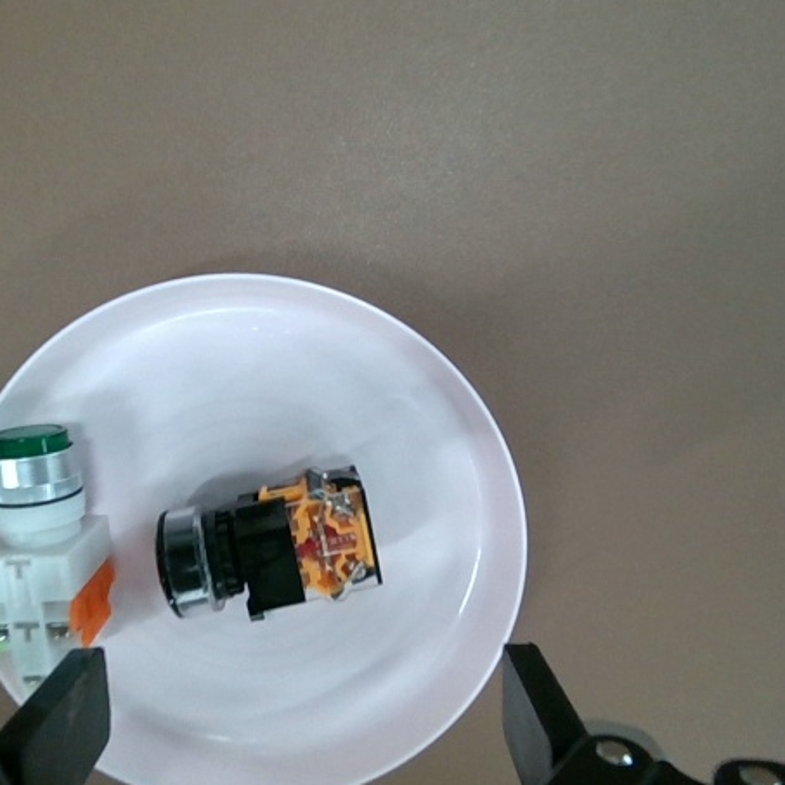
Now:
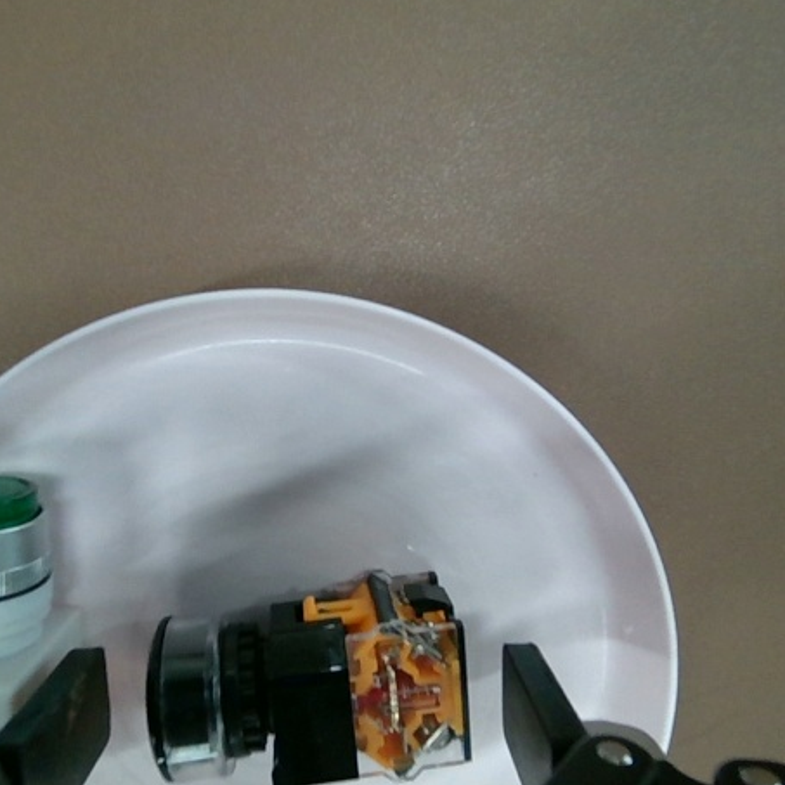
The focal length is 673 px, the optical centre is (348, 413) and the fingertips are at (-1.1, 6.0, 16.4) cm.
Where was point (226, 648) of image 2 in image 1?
[207, 526]
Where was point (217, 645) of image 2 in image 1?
[201, 525]
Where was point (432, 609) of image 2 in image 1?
[348, 484]
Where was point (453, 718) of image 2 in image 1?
[366, 555]
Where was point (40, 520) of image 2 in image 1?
[72, 449]
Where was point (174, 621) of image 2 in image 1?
[170, 513]
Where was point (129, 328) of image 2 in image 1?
[121, 310]
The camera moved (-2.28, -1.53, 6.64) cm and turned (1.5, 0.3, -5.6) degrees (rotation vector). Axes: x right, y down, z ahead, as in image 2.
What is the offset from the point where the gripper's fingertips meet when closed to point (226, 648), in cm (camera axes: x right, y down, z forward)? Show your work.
Same point in image 1: (207, 526)
Lens distortion: small
With the camera's turn undone = (207, 526) rotated by (-1.5, -0.3, 5.6) degrees = (191, 530)
Disparity in y = 530 - 648 = -118 px
Pixels from centre = 530 - 413 = 117 px
Depth = (focal length × move down - pixels from centre × move ahead) / disparity = (673 × (-1.53) - 117 × 6.64) / (-118) = (-1029.69 - 776.88) / (-118) = -1806.57 / (-118) = 15.3 cm
Right of the camera = (x - centre x) × depth / focal length = (226 - 348) × 15.3 / 673 = -2.8 cm
Down from the camera = (y - centre y) × depth / focal length = (648 - 413) × 15.3 / 673 = 5.3 cm
From the fingertips = (right, down, depth) - fingertips = (-2.8, 5.3, 15.3) - (-1.1, 6.0, 16.4) = (-1.7, -0.7, -1.1) cm
Between the fingers? yes
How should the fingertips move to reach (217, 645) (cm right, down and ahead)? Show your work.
Same point in image 1: (201, 525)
Lens distortion: small
With the camera's turn undone = (201, 525) rotated by (-1.5, -0.3, 5.6) degrees = (185, 528)
Disparity in y = 528 - 645 = -117 px
Pixels from centre = 528 - 413 = 115 px
Depth = (focal length × move down - pixels from centre × move ahead) / disparity = (673 × (-1.53) - 115 × 6.64) / (-117) = (-1029.69 - 763.6) / (-117) = -1793.29 / (-117) = 15.3 cm
Right of the camera = (x - centre x) × depth / focal length = (217 - 348) × 15.3 / 673 = -3.0 cm
Down from the camera = (y - centre y) × depth / focal length = (645 - 413) × 15.3 / 673 = 5.3 cm
From the fingertips = (right, down, depth) - fingertips = (-3.0, 5.3, 15.3) - (-1.1, 6.0, 16.4) = (-1.9, -0.7, -1.1) cm
Between the fingers? yes
